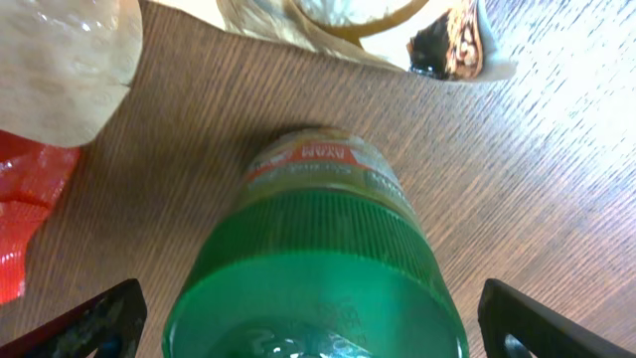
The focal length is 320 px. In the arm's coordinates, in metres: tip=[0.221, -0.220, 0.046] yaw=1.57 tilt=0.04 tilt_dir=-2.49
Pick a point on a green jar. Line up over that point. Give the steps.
Green jar: at (314, 284)
Where the gripper would land: (318, 206)
Error right in the picture ≈ 0.000 m
Error up in the picture ≈ 0.028 m (measured in the arm's xy plane; from this camera angle, the point appears below the landing spot)
Picture right, in the arm's axes = (cos(yaw), sin(yaw)) = (cos(1.57), sin(1.57)) = (0.001, 1.000)
Picture up, in the arm's axes = (-sin(yaw), cos(yaw)) = (-1.000, 0.001)
Move = error right × picture right + error up × picture up = 0.000 × (0.001, 1.000) + 0.028 × (-1.000, 0.001) = (-0.028, 0.000) m
New position = tip + move = (0.221, -0.220) + (-0.028, 0.000) = (0.193, -0.220) m
Length of the move = √((-0.028)² + 0.000²) = 0.028 m
Lined up already (within 0.02 m)? 0.028 ≥ 0.02, so no
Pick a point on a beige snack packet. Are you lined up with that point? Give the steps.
Beige snack packet: at (427, 38)
Where the gripper would land: (318, 206)
Error right in the picture ≈ 0.031 m
Error up in the picture ≈ 0.070 m
Picture right, in the arm's axes = (cos(yaw), sin(yaw)) = (cos(1.57), sin(1.57)) = (0.001, 1.000)
Picture up, in the arm's axes = (-sin(yaw), cos(yaw)) = (-1.000, 0.001)
Move = error right × picture right + error up × picture up = 0.031 × (0.001, 1.000) + 0.070 × (-1.000, 0.001) = (-0.070, 0.031) m
New position = tip + move = (0.221, -0.220) + (-0.070, 0.031) = (0.151, -0.189) m
Length of the move = √((-0.070)² + 0.031²) = 0.077 m
Lined up (within 0.02 m)? 0.077 ≥ 0.02, so no
